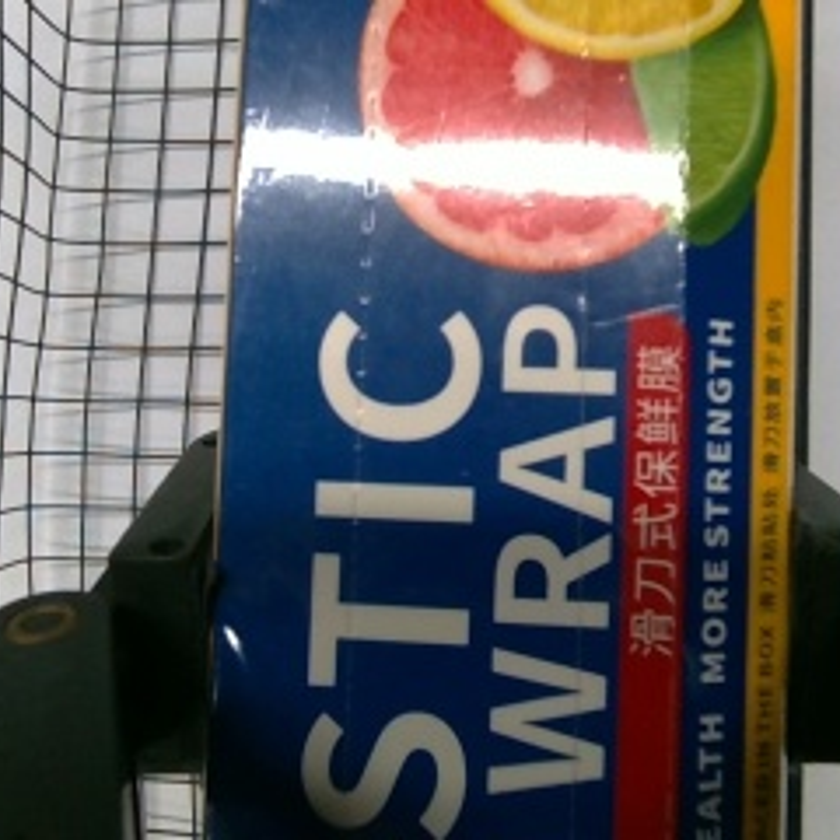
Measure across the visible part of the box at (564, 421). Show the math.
Real size ≈ 4.4 cm
Endpoints: (226, 411), (789, 428)
Apparent size = √((789 - 226)² + (428 - 411)²) = 563 px
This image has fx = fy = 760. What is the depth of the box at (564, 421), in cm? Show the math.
Depth = focal length · real size / apparent size = 760 · 4.4 / 563 = 5.9 cm
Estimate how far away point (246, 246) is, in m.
0.059
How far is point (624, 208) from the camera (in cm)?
6.0
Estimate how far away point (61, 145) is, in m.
0.194
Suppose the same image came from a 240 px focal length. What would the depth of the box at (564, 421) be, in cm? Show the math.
Depth = focal length · real size / apparent size = 240 · 4.4 / 563 = 1.9 cm
